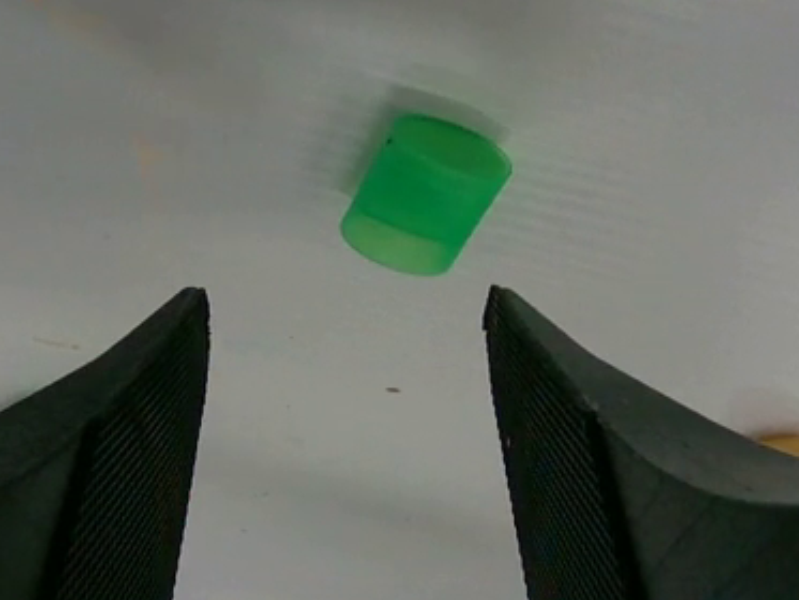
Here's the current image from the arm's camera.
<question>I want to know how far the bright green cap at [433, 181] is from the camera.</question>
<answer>Around 16.3 centimeters.</answer>
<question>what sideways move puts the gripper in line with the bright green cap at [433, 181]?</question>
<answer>Right 1.7 centimeters.</answer>
